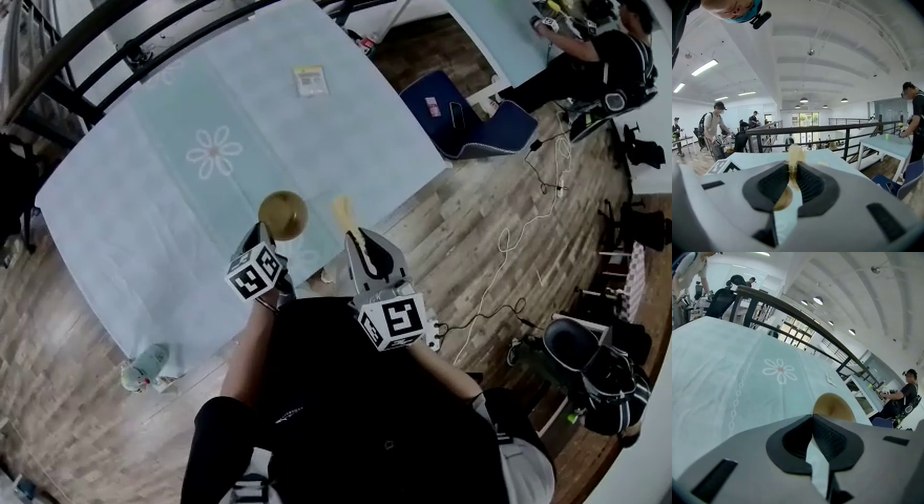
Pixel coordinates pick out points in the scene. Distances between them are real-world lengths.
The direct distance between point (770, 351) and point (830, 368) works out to 53.4 cm.
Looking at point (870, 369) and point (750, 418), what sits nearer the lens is point (750, 418).
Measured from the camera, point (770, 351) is 41.0 cm away.
